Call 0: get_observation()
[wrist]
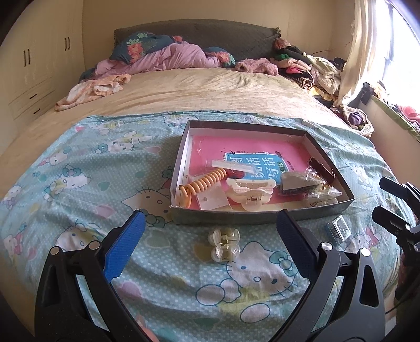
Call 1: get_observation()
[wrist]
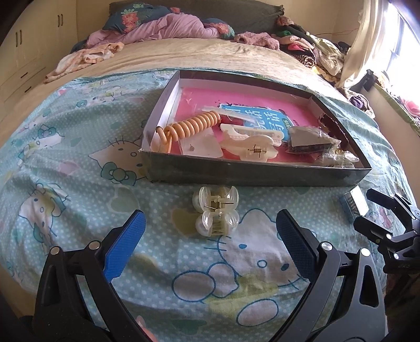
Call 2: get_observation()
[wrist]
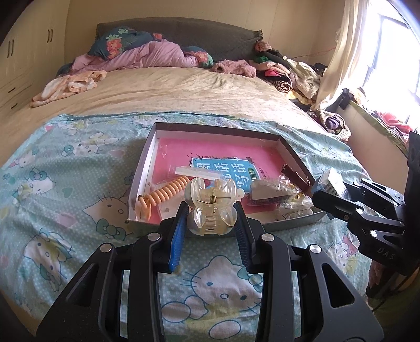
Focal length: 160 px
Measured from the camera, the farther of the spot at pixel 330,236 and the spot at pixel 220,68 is the spot at pixel 220,68.
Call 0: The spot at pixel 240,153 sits thirty-two centimetres from the camera.
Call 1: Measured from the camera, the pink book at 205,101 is twenty-five centimetres away.
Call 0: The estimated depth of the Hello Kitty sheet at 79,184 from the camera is twenty-three centimetres.
